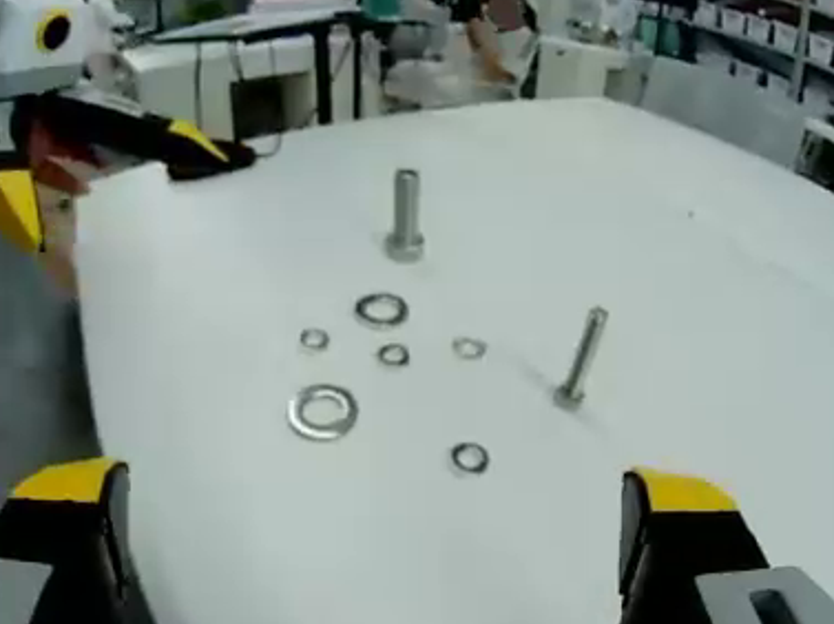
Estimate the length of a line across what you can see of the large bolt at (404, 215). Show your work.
Real size ≈ 7.0 cm
Edges: (404, 169), (404, 262)
Apparent size = 262 - 169 = 93 px
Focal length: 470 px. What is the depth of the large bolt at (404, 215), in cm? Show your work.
Depth = focal length * real size / apparent size = 470 * 7.0 / 93 = 35.4 cm
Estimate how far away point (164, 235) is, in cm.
40.2
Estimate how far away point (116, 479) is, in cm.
8.9
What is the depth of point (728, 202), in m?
0.488
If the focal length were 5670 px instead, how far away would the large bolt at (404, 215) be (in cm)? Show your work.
Depth = focal length * real size / apparent size = 5670 * 7.0 / 93 = 426.8 cm
